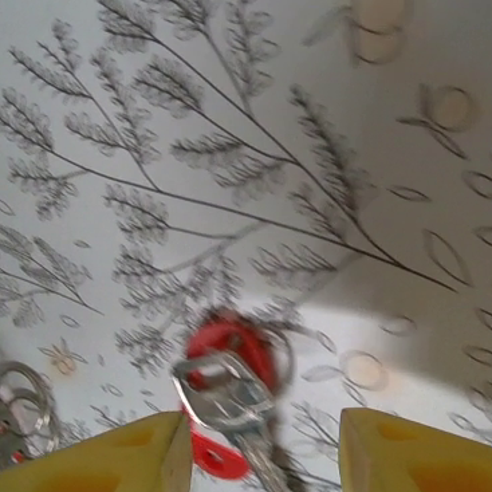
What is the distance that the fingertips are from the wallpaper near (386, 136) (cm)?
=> Roughly 5.6 centimeters
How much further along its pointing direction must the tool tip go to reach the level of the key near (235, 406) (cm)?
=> Roughly 2.4 centimeters
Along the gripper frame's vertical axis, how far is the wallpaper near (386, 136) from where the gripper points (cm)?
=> Up 4.9 centimeters
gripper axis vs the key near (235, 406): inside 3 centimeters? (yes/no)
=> Yes
